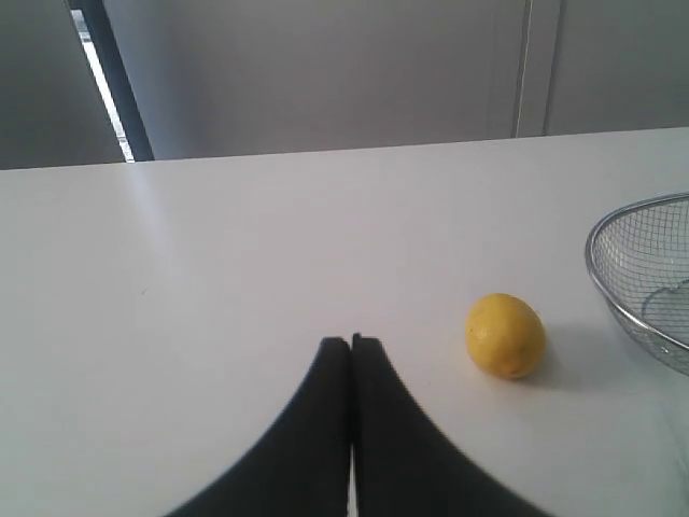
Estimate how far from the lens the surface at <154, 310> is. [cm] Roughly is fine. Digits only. 49
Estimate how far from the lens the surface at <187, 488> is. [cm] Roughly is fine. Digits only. 34
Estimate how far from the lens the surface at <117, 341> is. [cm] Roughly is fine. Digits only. 46
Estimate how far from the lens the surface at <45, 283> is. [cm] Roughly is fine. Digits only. 54
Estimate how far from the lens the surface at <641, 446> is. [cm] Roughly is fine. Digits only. 34
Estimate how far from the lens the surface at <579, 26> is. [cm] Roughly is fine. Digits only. 91
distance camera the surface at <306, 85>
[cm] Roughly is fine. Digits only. 97
